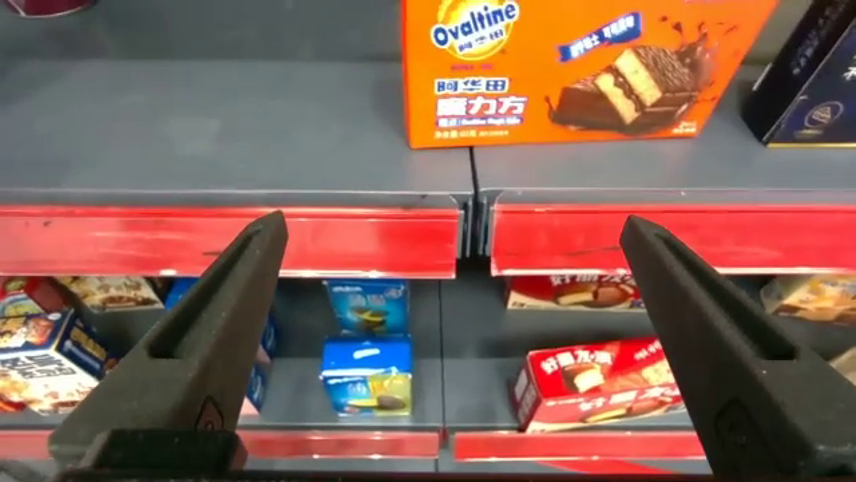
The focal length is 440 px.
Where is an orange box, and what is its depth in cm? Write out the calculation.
Position in the image: (532, 71)
Edge pixels: (404, 74), (733, 74)
Apparent span = 733 - 404 = 329 px
True span ≈ 17.4 cm
Depth = focal length * true span / apparent span = 440 * 17.4 / 329 = 23.3 cm
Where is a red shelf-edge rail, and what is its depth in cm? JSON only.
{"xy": [153, 241], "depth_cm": 23.8}
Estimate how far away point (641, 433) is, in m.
0.53
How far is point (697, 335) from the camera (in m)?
0.09
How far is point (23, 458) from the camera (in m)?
0.55
